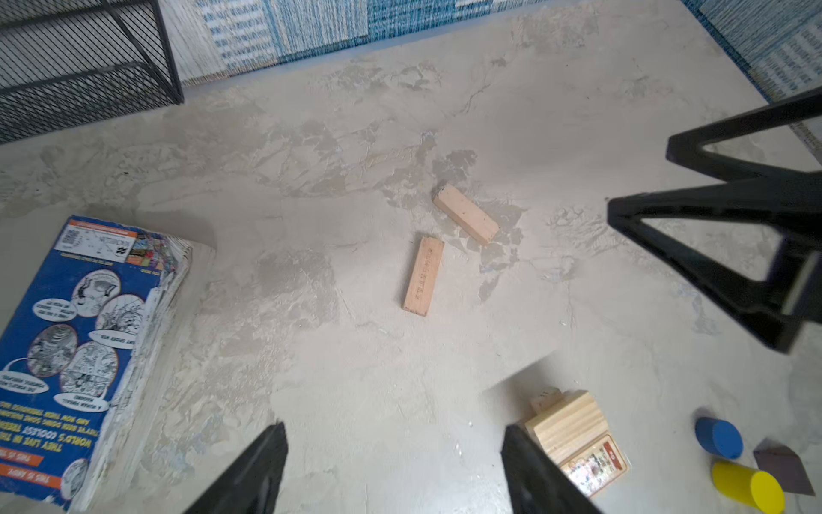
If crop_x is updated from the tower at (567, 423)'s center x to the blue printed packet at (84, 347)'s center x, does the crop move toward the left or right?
left
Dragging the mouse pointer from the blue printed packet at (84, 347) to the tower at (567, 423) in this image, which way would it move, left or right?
right
